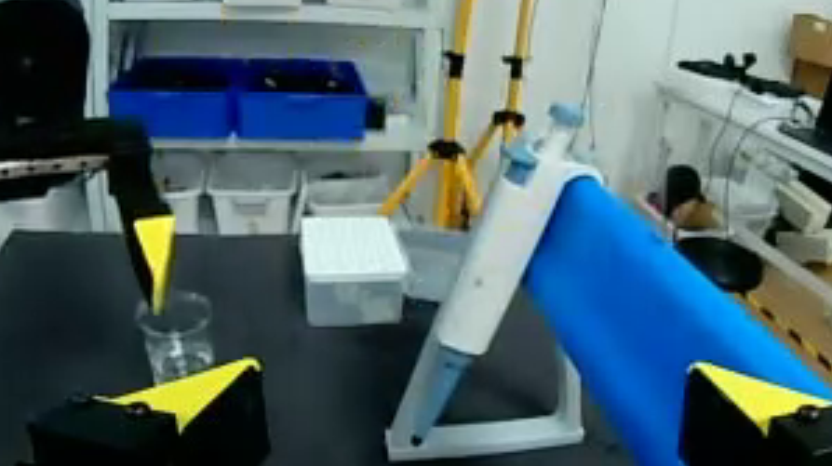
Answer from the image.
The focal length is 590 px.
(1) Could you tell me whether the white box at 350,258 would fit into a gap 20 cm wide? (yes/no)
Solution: yes
